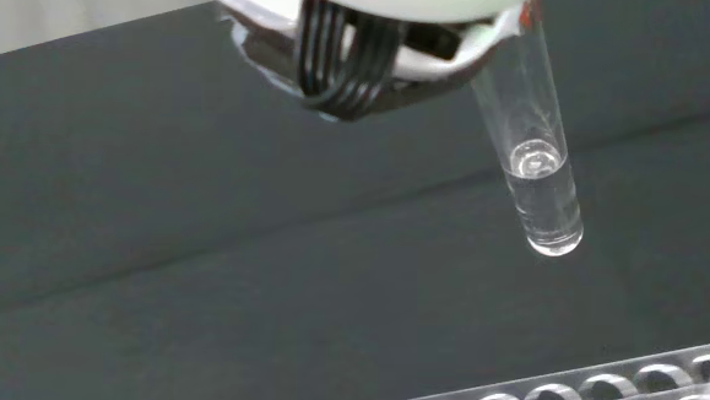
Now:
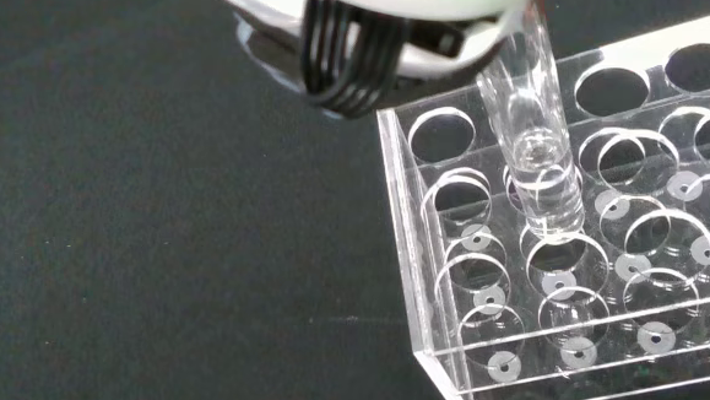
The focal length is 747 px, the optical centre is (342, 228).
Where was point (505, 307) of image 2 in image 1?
out of view
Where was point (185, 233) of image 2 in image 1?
out of view
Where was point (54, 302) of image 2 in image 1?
out of view
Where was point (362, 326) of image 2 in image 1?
out of view
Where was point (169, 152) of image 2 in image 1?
out of view
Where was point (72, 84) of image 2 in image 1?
out of view
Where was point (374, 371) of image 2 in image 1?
out of view
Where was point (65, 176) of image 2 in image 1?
out of view
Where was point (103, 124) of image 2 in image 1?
out of view
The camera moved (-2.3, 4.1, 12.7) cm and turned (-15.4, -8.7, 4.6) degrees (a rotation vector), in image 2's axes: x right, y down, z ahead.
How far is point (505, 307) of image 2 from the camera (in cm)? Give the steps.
In image 1: out of view, so can't triangulate
Depth by eye ≈ 24.4 cm
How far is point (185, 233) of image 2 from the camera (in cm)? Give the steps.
In image 1: out of view, so can't triangulate
Depth by eye ≈ 32.1 cm
